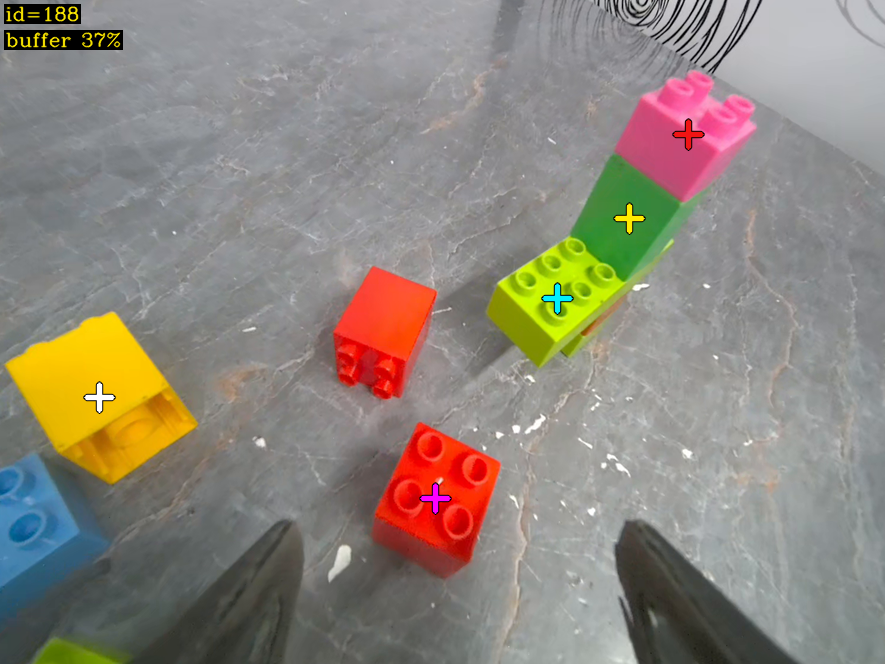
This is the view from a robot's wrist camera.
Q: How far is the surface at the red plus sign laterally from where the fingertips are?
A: Roughly 7.3 cm right.
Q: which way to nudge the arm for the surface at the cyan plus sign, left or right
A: The surface at the cyan plus sign? right.
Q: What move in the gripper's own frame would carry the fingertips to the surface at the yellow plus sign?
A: It's 6.5 cm right, 5.4 cm up and 9.4 cm forward.
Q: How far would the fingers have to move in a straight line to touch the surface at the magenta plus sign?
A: The gap is 3.3 cm.
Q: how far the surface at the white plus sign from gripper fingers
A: About 12.4 cm from the surface at the white plus sign.
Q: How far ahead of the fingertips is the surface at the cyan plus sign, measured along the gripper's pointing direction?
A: The surface at the cyan plus sign is 8.3 cm ahead.
